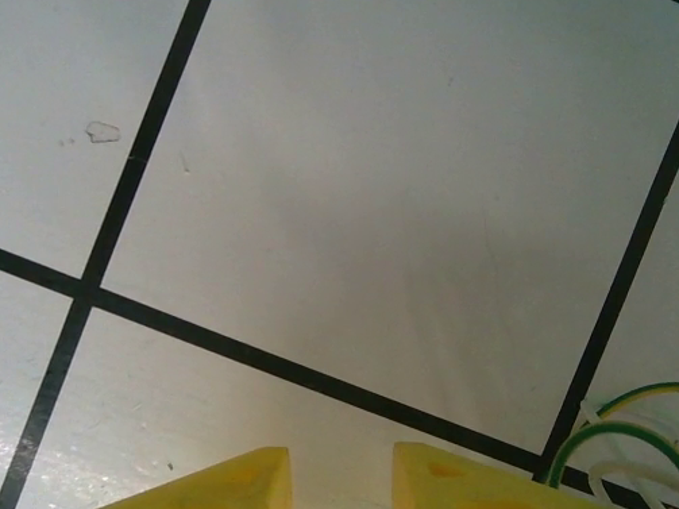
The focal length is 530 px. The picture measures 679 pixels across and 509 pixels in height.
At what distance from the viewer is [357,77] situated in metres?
0.106

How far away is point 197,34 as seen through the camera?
10.4 cm

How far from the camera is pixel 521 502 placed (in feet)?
0.225

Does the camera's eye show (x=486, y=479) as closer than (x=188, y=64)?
Yes

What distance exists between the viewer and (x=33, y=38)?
101 millimetres

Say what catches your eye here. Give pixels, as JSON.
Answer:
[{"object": "tangled thin cables", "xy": [637, 477]}]

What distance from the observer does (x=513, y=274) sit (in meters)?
0.109

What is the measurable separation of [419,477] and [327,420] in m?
0.034

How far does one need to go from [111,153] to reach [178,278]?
2.7 cm

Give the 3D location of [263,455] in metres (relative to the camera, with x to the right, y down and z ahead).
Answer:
(-0.012, 0.032, 0.083)

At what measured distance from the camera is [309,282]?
0.106 metres

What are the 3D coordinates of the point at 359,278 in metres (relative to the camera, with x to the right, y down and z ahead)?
(0.004, 0.005, 0.107)

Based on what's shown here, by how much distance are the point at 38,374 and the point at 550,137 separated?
0.112 m

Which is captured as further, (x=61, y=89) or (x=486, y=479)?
(x=61, y=89)

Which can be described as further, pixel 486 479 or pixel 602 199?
pixel 602 199

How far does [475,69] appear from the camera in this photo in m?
0.108

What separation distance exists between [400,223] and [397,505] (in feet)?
0.171

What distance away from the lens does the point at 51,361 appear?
0.335 feet
